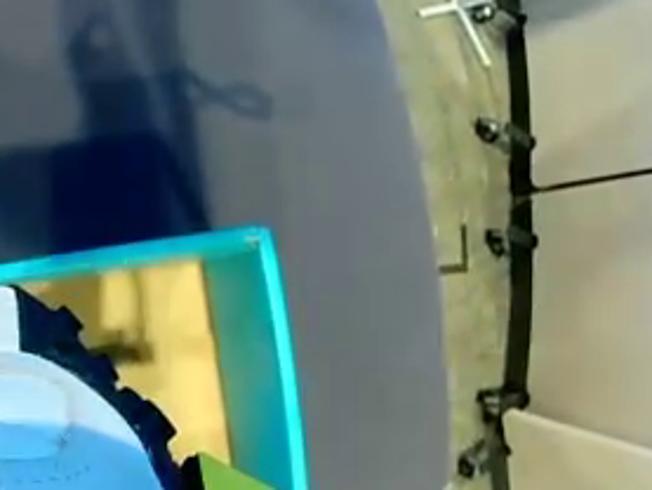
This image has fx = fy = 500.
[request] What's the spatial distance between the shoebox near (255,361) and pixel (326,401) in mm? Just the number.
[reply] 154
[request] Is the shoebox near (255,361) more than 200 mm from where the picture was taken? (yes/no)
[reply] Yes.
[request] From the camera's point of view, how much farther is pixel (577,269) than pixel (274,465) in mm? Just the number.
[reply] 1081
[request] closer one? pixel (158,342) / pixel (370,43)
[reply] pixel (158,342)
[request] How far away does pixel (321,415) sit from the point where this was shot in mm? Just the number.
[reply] 437
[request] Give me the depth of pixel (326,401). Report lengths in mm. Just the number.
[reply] 439
